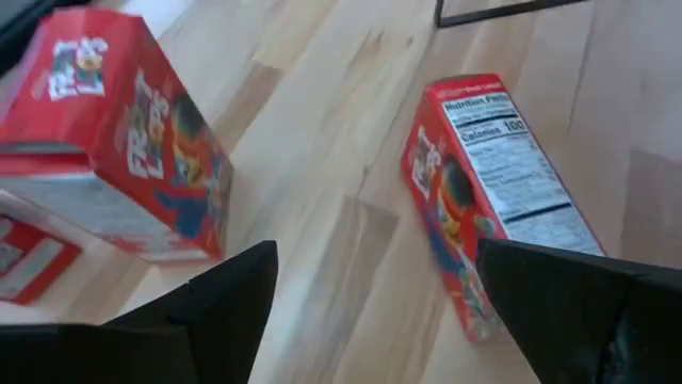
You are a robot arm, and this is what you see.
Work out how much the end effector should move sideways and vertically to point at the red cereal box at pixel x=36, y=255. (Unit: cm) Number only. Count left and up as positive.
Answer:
18.4, -4.3
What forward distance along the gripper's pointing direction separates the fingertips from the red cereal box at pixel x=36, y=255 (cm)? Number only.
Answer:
7.3
